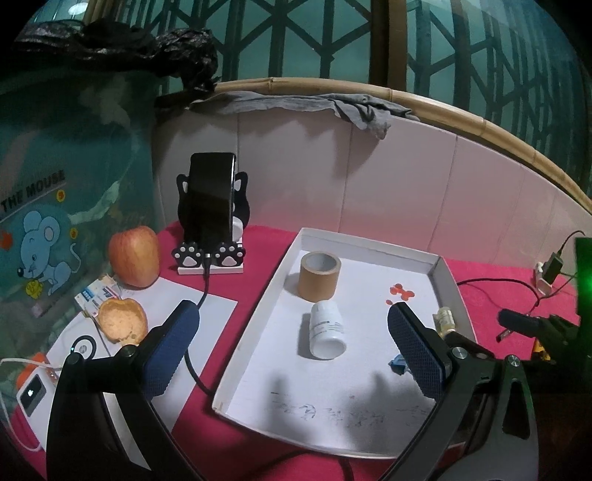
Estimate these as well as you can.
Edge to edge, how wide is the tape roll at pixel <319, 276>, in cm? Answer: 4.8 cm
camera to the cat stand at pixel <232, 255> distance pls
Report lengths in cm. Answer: 31.3 cm
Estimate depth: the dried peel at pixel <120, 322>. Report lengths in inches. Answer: 7.9 in
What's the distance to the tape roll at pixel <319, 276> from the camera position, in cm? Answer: 26.6 cm
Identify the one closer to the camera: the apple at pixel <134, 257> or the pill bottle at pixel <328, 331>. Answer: The pill bottle
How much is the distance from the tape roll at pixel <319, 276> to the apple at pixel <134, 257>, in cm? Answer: 23.7 cm
